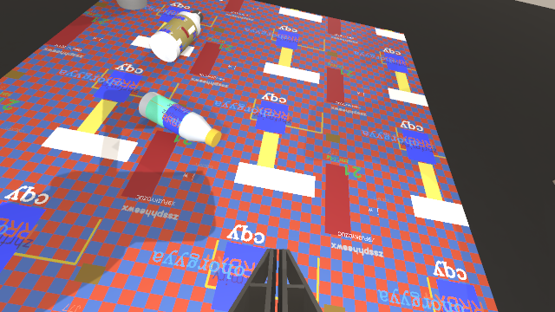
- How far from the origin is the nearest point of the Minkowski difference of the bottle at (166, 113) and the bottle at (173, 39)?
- 0.139 meters
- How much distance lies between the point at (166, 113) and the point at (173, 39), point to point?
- 0.215 meters
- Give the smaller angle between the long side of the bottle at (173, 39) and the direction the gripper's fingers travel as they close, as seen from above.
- 77 degrees
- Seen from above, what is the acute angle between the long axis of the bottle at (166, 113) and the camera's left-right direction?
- 28 degrees
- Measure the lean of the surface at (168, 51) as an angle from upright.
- 0 degrees
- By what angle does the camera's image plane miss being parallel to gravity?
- 51 degrees
